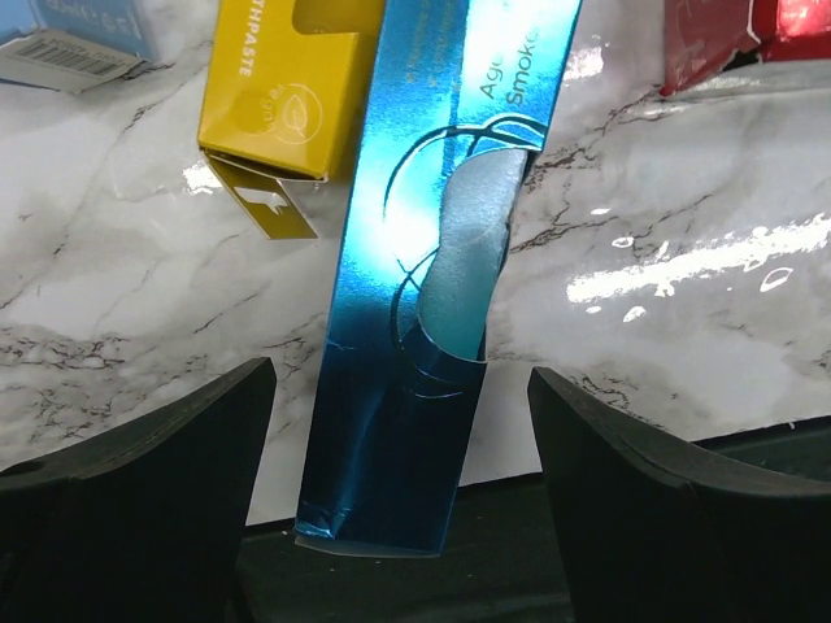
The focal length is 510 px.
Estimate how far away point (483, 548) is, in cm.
18.4
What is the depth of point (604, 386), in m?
0.168
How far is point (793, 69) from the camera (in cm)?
14.4
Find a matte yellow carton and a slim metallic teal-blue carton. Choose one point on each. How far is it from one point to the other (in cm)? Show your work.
Matte yellow carton: at (286, 91), depth: about 11.5 cm
Slim metallic teal-blue carton: at (429, 221), depth: about 11.2 cm
Gap across the image: about 4.5 cm
Depth gap = 11.5 - 11.2 = 0.3 cm
Total distance = sqrt(gap across the image^2 + depth gap^2) = sqrt(4.5^2 + 0.3^2) = 4.5 cm
